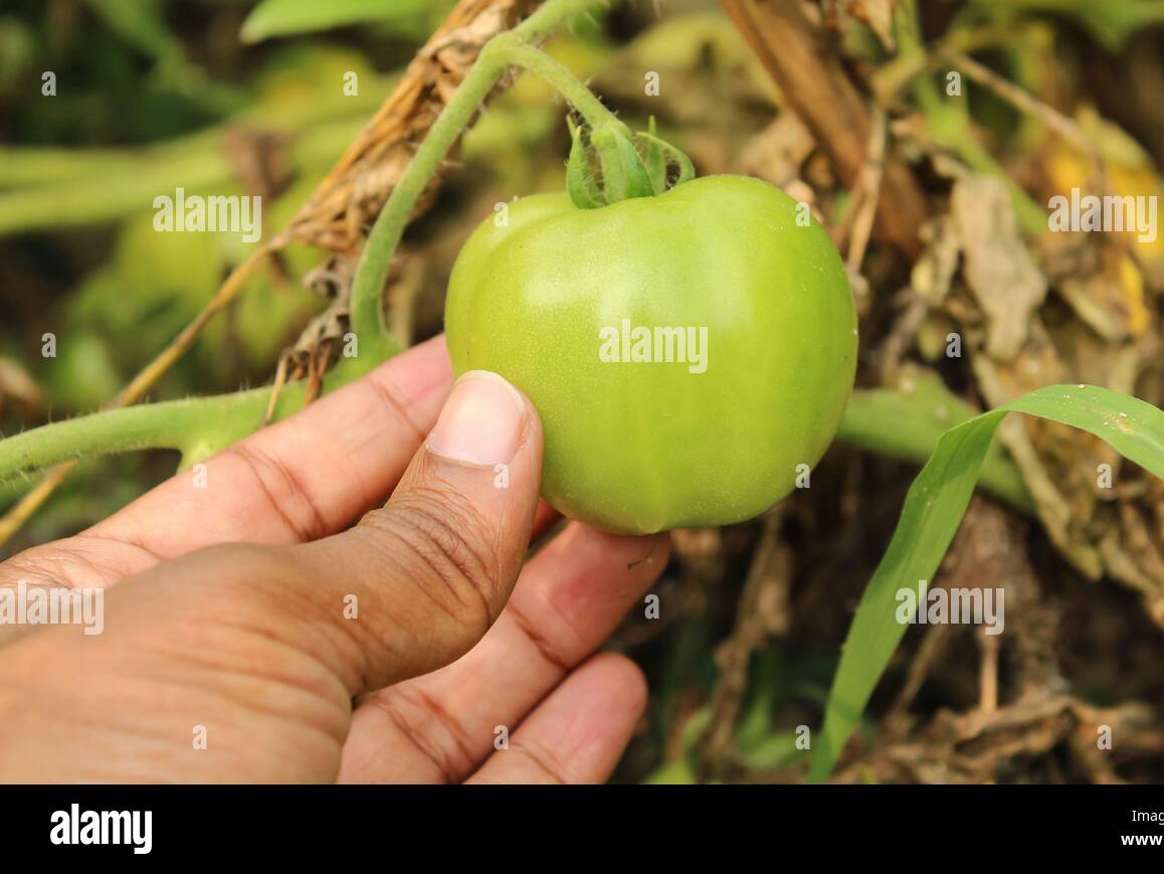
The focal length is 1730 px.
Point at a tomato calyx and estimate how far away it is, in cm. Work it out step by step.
Position in the image: (621, 165)
Opposite edges: (567, 165), (693, 164)
Size in pixels = √((693 − 567)² + (165 − 164)²) = 126 px
Real size ≈ 1.9 cm
Distance from the camera = focal length × real size / size in pixels = 1730 × 1.9 / 126 = 26.1 cm
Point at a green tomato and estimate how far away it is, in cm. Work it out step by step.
Position in the image: (661, 344)
Opposite edges: (449, 282), (845, 399)
Size in pixels = √((845 − 449)² + (399 − 282)²) = 413 px
Real size ≈ 6.2 cm
Distance from the camera = focal length × real size / size in pixels = 1730 × 6.2 / 413 = 26.0 cm
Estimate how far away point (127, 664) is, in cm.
23.6
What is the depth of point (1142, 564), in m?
0.329
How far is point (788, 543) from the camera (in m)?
0.365
